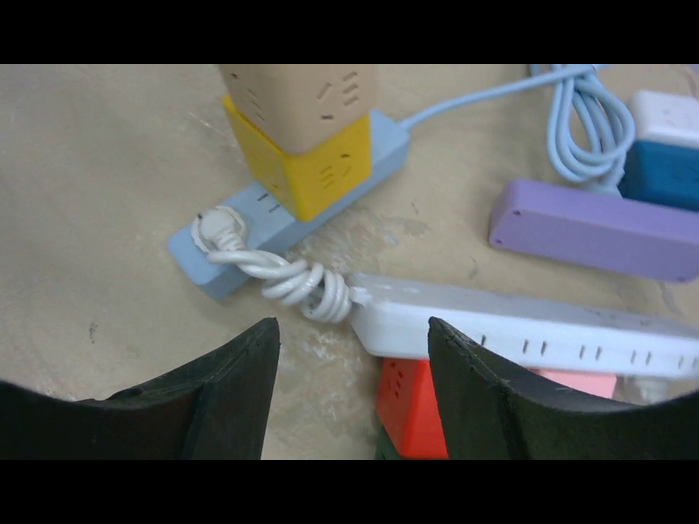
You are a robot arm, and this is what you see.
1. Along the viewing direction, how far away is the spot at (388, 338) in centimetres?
Around 20.1 cm
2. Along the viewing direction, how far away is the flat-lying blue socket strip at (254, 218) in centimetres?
Around 23.5 cm
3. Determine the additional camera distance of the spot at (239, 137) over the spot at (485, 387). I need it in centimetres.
Around 13.2 cm
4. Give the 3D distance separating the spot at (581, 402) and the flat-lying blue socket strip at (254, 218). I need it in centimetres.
Around 20.3 cm
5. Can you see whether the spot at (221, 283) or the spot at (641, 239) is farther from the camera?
The spot at (641, 239)
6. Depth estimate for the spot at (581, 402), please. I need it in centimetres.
Around 6.5 cm
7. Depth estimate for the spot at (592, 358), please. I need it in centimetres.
Around 23.1 cm
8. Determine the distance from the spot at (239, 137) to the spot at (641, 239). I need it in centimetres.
Around 27.7 cm
